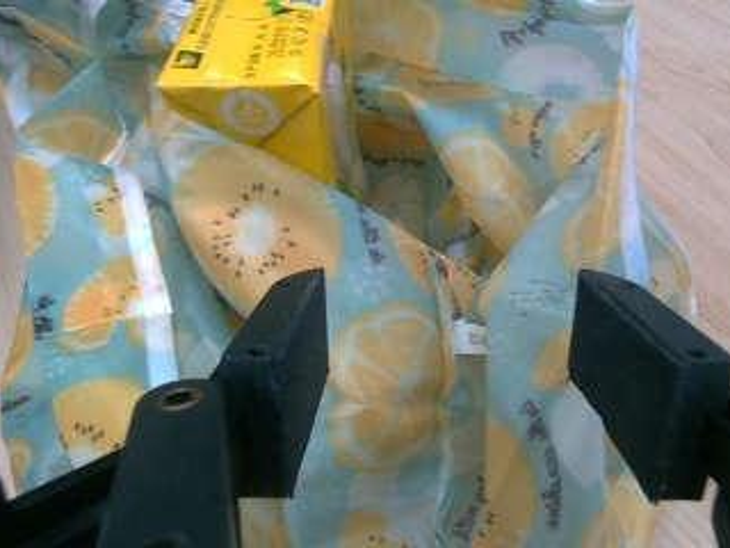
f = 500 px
what depth is pixel (1, 291) at -> 221 mm
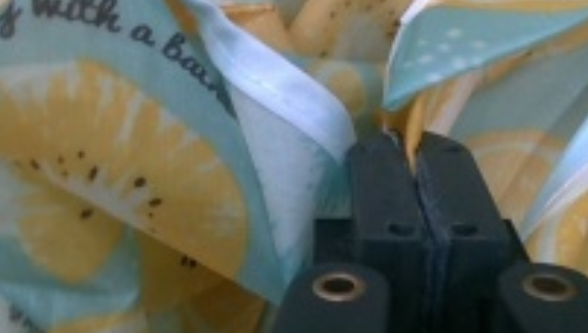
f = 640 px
what depth is pixel (10, 106) at -> 91 mm
